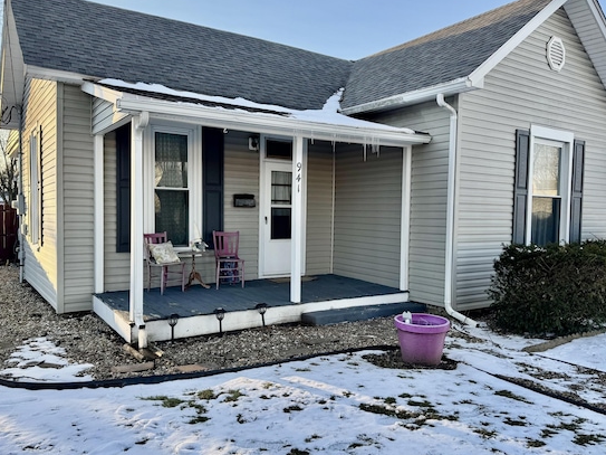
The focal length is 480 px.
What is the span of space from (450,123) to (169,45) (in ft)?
14.5

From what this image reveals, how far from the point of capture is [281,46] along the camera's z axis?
31.1 ft

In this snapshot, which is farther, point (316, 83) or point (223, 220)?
point (316, 83)

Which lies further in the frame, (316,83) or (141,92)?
(316,83)

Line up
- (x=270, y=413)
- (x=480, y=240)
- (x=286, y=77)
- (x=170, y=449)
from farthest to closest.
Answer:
(x=286, y=77) → (x=480, y=240) → (x=270, y=413) → (x=170, y=449)

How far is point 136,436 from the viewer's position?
2.67 meters

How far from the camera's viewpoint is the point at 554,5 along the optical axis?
22.0ft

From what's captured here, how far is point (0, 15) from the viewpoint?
699cm

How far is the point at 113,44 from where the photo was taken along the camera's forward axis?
6755mm

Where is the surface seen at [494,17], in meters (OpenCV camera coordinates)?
(2.92, -3.19, 7.45)

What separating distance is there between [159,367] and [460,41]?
244 inches

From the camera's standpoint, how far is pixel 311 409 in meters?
3.15

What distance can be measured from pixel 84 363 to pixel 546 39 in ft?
24.0

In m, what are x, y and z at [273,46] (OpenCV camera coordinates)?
(-0.56, -3.47, 9.32)

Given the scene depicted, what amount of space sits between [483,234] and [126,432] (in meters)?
5.33

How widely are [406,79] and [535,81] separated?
1857mm

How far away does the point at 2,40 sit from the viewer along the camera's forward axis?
8144 mm

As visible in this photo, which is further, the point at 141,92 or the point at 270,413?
the point at 141,92

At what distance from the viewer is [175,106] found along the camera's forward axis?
476cm

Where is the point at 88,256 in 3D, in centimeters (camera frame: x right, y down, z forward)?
(-270, 37, 604)

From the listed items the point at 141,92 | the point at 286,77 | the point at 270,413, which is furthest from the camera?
the point at 286,77

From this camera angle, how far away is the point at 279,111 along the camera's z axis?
20.3ft

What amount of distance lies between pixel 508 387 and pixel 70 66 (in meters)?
5.72
